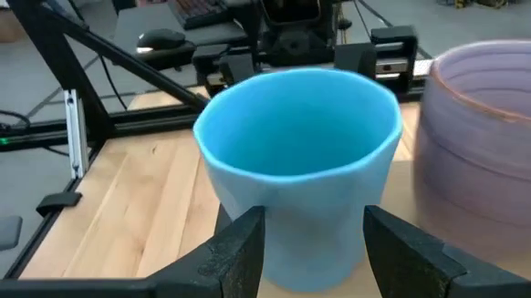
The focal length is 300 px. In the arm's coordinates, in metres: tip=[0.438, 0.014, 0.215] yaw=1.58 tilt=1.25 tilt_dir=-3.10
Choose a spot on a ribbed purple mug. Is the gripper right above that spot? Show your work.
Ribbed purple mug: pixel (499, 156)
Where the gripper would land: (317, 215)
Error right in the picture: about 0.071 m
Error up in the picture: about 0.016 m
Picture right, in the arm's axes = (cos(yaw), sin(yaw)) = (cos(1.58), sin(1.58)) = (-0.009, 1.000)
Picture up, in the arm's axes = (-sin(yaw), cos(yaw)) = (-1.000, -0.009)
Move = error right * picture right + error up * picture up = 0.071 * (-0.009, 1.000) + 0.016 * (-1.000, -0.009) = (-0.017, 0.071) m
New position = tip + move = (0.438, 0.014) + (-0.017, 0.071) = (0.421, 0.085) m
Length of the move = sqrt((-0.017)^2 + 0.071^2) = 0.073 m
Lined up (within 0.02 m)? 0.073 >= 0.02, so no
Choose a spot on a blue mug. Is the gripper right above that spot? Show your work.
Blue mug: pixel (298, 128)
Where the gripper would land: (317, 215)
Error right in the picture: about -0.005 m
Error up in the picture: about 0.077 m
Picture right, in the arm's axes = (cos(yaw), sin(yaw)) = (cos(1.58), sin(1.58)) = (-0.009, 1.000)
Picture up, in the arm's axes = (-sin(yaw), cos(yaw)) = (-1.000, -0.009)
Move = error right * picture right + error up * picture up = -0.005 * (-0.009, 1.000) + 0.077 * (-1.000, -0.009) = (-0.077, -0.006) m
New position = tip + move = (0.438, 0.014) + (-0.077, -0.006) = (0.361, 0.008) m
Length of the move = sqrt((-0.077)^2 + (-0.006)^2) = 0.077 m
Lined up (within 0.02 m)? 0.077 >= 0.02, so no
